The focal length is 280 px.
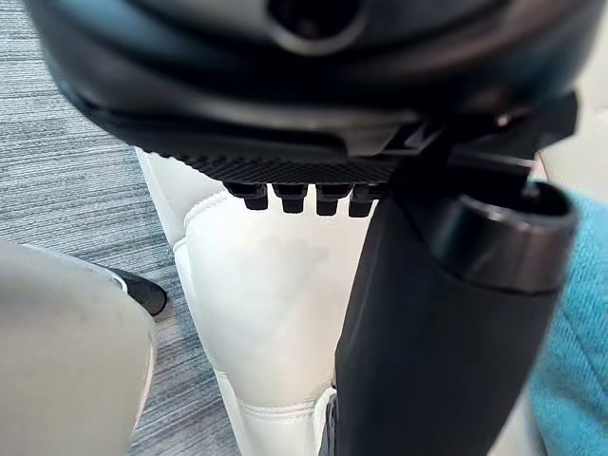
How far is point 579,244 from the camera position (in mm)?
149

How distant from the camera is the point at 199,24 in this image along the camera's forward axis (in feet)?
0.116

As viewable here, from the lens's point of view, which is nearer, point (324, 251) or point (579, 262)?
point (579, 262)

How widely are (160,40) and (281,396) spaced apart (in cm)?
25.4

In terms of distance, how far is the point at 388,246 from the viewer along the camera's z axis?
0.052m

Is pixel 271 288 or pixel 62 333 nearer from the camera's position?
pixel 62 333

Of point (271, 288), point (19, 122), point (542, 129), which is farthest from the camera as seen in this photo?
point (19, 122)

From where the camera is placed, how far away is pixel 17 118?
1.558 ft

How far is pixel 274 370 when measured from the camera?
238mm

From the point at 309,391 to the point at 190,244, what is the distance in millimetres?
171

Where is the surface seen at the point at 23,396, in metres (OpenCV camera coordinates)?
(-0.116, 0.061, 0.109)

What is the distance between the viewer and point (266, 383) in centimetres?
24.1

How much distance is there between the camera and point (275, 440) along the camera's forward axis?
0.792 ft

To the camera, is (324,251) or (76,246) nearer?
(324,251)

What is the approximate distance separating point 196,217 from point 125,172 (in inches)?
15.51

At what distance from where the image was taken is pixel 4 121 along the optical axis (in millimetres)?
466

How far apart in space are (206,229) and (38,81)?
54.8cm

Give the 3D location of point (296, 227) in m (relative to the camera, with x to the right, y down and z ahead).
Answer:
(-0.016, -0.014, 0.241)

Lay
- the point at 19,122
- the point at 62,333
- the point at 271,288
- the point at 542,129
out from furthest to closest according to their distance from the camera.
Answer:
the point at 19,122, the point at 271,288, the point at 62,333, the point at 542,129

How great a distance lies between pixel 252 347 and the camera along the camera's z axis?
24.3cm

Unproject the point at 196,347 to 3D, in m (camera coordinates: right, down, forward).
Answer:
(-0.230, 0.199, 0.546)

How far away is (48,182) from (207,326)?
1.453 feet

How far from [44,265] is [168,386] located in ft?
1.514
